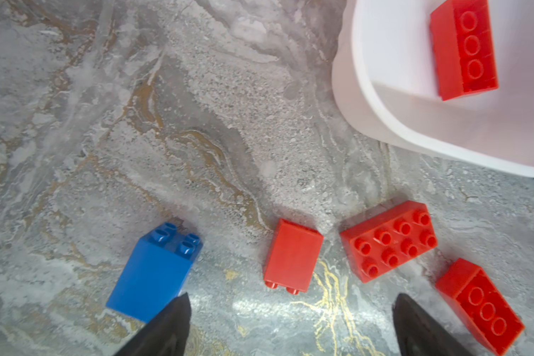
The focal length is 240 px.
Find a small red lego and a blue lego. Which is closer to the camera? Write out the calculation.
Small red lego: at (293, 256), depth ≈ 16.2 cm
Blue lego: at (154, 275), depth ≈ 13.3 cm
Compare the depths: 13.3 < 16.2
Closer to the camera: blue lego
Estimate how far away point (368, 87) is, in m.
0.114
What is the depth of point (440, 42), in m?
0.179
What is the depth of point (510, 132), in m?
0.177
